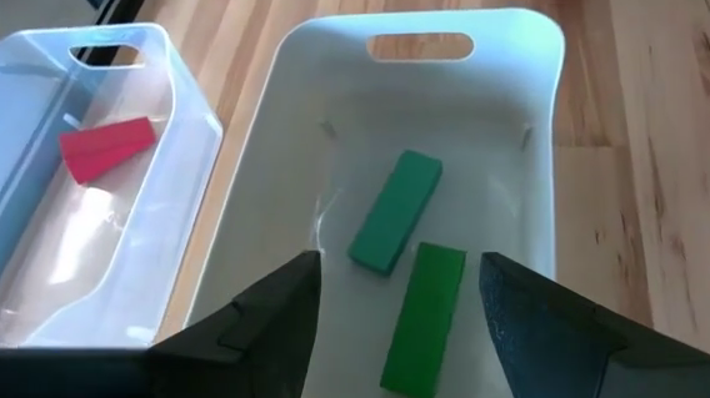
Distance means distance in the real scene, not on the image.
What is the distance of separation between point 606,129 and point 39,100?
1.272 feet

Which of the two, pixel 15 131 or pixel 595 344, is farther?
pixel 15 131

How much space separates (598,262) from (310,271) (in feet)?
0.593

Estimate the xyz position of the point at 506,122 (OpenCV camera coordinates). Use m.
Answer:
(0.093, -0.047, 0.245)

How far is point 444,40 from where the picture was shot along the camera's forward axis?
28.7 centimetres

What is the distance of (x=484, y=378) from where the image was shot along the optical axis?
19.3 centimetres

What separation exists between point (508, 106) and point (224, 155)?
196mm

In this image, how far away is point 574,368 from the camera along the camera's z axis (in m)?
0.067

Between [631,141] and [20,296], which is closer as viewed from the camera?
[631,141]

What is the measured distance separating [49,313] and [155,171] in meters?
0.128

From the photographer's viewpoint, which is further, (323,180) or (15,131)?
(15,131)

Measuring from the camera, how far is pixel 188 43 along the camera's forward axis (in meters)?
0.362

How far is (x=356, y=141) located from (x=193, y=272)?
0.134 metres

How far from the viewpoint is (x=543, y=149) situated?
0.631ft

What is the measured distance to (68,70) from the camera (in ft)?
0.982

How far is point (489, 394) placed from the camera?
0.190m

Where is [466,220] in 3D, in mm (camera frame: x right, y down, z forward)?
(64, 12, 230)

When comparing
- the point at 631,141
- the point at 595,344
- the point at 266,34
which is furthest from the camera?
the point at 266,34

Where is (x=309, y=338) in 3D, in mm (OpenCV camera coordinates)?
(-10, 32, 92)

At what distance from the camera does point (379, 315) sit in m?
0.218

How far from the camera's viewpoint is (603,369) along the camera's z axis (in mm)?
60

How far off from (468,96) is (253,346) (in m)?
0.218

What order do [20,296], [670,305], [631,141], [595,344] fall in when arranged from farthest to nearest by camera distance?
[20,296] > [631,141] > [670,305] > [595,344]
